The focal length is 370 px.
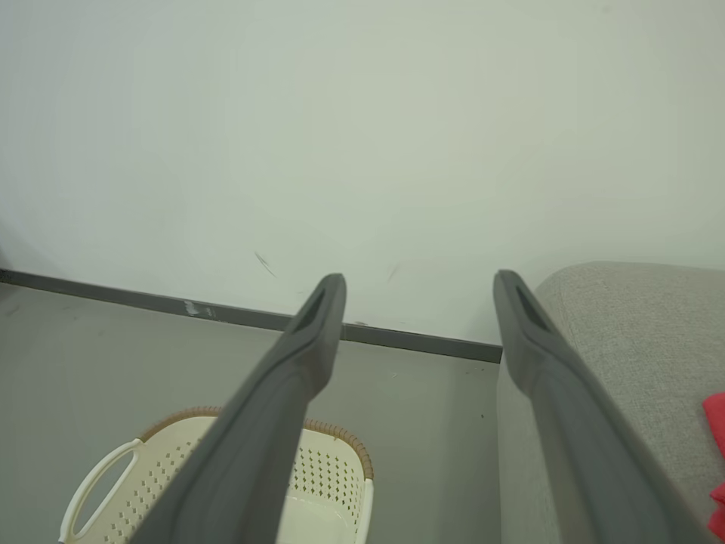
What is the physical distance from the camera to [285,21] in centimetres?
46.8

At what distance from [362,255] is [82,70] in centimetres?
50.9

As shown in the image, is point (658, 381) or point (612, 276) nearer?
point (658, 381)

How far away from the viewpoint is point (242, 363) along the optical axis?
0.736 metres

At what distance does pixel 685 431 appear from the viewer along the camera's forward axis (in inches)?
8.63

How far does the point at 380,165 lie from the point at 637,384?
0.407m

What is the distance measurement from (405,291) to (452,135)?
0.280m

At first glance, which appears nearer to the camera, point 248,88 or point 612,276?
point 612,276

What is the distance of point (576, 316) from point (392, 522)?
37.0cm

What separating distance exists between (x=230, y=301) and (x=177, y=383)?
18.0 centimetres

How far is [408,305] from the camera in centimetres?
67.8

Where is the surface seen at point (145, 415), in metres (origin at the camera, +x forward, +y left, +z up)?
(0.655, 0.358, -0.238)

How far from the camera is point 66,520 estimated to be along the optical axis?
0.369m

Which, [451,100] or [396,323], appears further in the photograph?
[396,323]

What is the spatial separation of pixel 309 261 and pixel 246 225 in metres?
0.124

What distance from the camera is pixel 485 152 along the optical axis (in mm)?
484

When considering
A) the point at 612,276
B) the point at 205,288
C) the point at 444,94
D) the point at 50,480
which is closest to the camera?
the point at 612,276

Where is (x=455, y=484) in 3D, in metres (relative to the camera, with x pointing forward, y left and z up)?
(0.531, -0.133, -0.306)

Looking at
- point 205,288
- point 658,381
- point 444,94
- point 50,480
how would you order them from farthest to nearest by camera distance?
point 205,288
point 50,480
point 444,94
point 658,381

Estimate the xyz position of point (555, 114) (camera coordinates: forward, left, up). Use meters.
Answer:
(0.433, -0.234, 0.191)

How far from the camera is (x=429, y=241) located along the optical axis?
587 mm

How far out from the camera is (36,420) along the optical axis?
2.152 feet

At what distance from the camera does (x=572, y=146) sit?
447 mm
